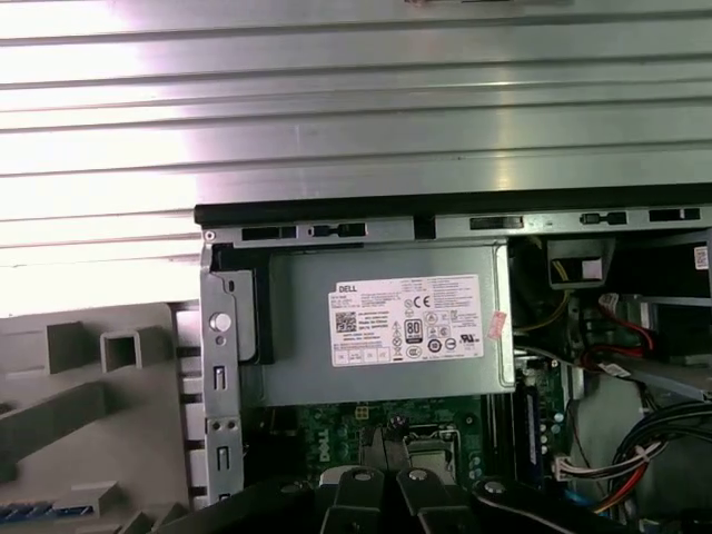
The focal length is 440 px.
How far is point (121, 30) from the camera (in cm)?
38.4
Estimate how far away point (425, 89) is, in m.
0.387
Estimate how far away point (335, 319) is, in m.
0.223
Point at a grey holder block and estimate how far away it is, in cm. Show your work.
Pixel: (139, 347)
Edges: (101, 352), (165, 346)
Apparent span = √((165 - 101)² + (352 - 346)²) = 64 px
Physical span ≈ 4.8 cm
Distance = focal length × physical span / apparent span = 440 × 4.8 / 64 = 33.0 cm
